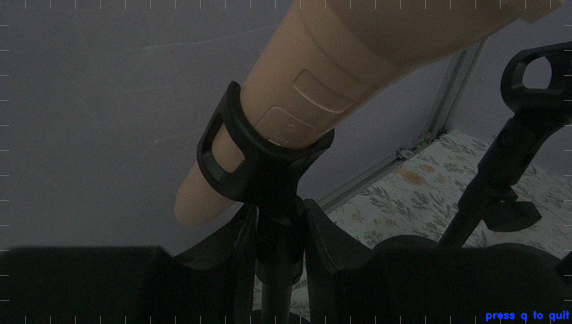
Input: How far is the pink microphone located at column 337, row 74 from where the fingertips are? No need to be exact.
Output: approximately 9 cm
